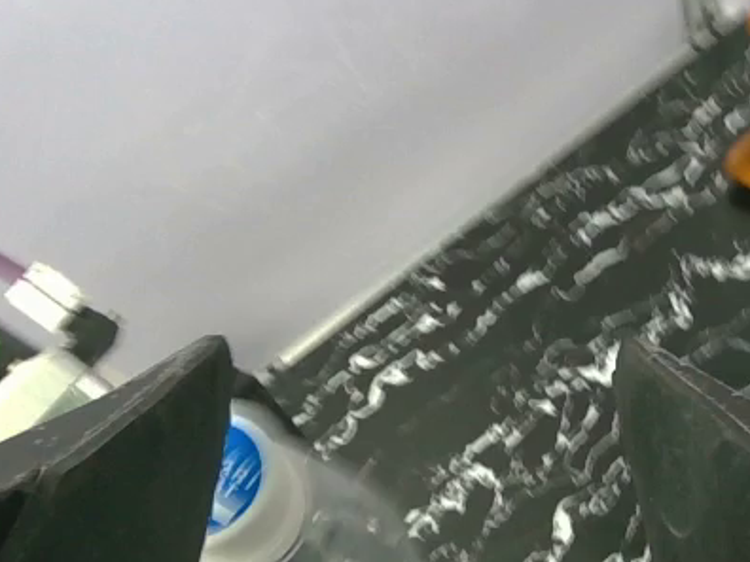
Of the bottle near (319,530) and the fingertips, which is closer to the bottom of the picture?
The bottle near (319,530).
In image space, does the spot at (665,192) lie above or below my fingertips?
Above.
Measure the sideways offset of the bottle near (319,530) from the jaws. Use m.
0.027 m left.
